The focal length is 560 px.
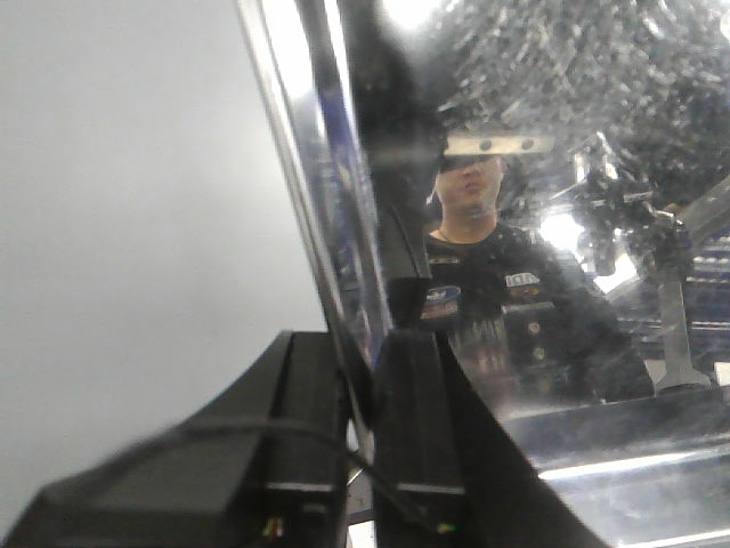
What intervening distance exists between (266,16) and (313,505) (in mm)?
148

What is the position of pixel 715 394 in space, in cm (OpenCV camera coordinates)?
(15.1, 6.1, 23.6)

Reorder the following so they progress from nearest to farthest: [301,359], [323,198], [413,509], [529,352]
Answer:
[413,509] < [301,359] < [323,198] < [529,352]

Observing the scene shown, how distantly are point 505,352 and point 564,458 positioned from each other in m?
0.063

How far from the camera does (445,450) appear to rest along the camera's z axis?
0.253 ft

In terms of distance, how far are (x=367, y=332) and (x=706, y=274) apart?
157 mm

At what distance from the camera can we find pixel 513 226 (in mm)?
195

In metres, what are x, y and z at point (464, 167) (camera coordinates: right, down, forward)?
(0.038, -0.028, 0.190)

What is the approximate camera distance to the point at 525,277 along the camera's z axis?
20.4 centimetres

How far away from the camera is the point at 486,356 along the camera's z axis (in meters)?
0.222

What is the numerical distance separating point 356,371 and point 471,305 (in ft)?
0.369

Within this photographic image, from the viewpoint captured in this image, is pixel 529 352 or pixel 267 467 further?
pixel 529 352

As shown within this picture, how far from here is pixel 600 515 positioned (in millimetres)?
233

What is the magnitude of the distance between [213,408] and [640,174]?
171mm

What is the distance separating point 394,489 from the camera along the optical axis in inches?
2.83

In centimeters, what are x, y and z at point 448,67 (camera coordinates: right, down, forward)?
(3.1, -5.8, 18.2)

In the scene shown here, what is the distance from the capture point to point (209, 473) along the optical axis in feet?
0.214

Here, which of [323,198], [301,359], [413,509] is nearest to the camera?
[413,509]

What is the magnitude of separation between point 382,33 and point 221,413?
0.140 meters

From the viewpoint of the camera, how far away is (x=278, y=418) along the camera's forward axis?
0.086m

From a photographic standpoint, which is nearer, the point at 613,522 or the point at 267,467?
the point at 267,467

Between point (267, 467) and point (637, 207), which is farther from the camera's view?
point (637, 207)

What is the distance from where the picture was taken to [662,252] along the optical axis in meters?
0.207
